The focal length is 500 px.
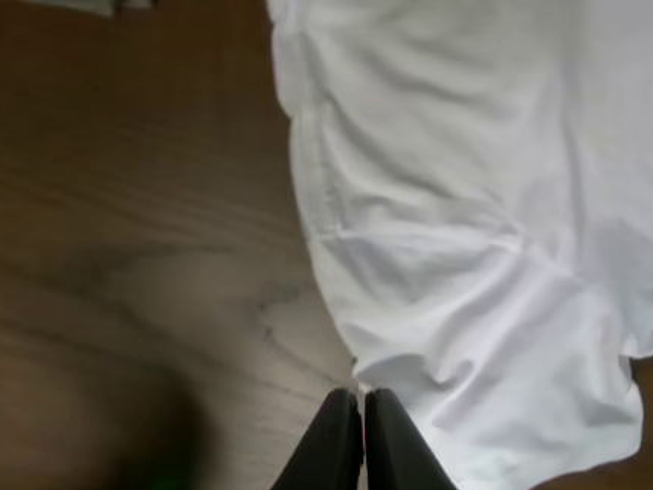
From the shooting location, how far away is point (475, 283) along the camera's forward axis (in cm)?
27.0

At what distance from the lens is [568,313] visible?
0.275 metres

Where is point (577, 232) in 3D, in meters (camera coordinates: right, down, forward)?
(0.139, -0.007, 0.264)

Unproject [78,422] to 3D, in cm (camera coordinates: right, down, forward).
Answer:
(-14.3, 10.3, 29.8)

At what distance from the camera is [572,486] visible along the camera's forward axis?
0.309m

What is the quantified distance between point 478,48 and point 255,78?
0.111 meters

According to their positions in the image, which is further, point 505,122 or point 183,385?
point 183,385

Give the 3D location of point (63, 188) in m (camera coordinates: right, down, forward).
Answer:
(-0.133, -0.029, 0.261)

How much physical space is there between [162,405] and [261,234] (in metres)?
0.119

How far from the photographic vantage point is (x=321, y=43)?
240 millimetres

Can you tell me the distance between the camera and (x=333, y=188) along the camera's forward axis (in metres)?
0.257

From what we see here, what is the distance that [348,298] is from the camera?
0.887 feet

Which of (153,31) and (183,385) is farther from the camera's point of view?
(183,385)

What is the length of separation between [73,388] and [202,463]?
0.086 metres

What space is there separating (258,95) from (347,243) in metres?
0.087

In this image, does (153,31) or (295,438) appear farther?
(295,438)

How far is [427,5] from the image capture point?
23.5 cm

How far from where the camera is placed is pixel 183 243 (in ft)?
0.882

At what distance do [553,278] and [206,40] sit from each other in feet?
0.724

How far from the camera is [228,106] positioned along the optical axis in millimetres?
249

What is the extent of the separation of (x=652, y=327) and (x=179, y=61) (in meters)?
0.298
